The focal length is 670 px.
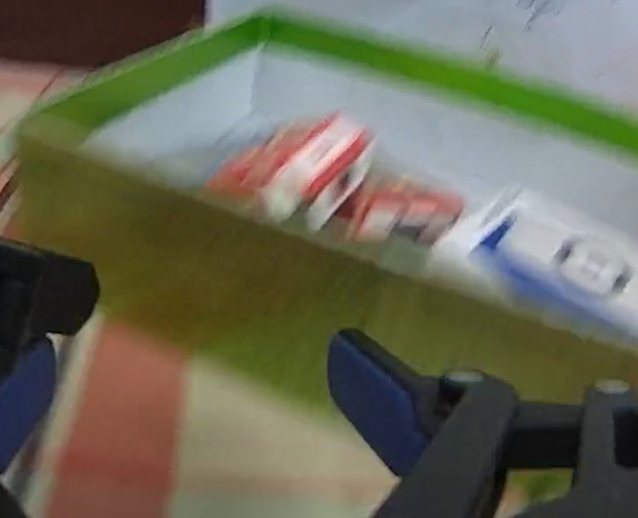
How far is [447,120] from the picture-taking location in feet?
1.181

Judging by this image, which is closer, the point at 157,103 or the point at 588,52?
the point at 157,103

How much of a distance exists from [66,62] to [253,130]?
177 millimetres

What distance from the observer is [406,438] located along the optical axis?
0.351 ft

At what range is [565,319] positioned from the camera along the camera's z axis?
16.5 cm

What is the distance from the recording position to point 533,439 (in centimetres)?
9.2

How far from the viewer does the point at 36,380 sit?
0.114 metres

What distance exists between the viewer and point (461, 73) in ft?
1.137

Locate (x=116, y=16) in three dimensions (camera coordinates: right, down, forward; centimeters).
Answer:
(-14.2, -17.3, 44.1)

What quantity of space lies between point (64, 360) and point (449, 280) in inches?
4.97

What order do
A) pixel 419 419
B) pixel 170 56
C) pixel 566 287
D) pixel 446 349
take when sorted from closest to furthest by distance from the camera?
pixel 419 419 < pixel 446 349 < pixel 566 287 < pixel 170 56

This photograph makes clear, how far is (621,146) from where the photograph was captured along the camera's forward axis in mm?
332

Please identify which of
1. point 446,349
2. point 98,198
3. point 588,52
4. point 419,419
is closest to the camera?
point 419,419

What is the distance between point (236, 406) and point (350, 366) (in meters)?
0.091

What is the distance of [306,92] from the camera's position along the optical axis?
1.245 ft

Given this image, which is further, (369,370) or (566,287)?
(566,287)

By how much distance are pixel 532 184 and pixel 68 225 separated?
250 millimetres

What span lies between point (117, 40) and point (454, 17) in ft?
0.816

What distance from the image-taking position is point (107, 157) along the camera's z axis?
0.193m

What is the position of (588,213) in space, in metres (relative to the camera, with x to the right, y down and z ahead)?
(0.152, -0.022, 0.353)

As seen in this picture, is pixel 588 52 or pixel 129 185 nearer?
pixel 129 185

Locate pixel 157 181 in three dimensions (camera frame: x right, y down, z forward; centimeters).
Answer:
(-4.7, -2.3, 19.0)

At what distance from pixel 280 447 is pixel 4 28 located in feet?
1.302
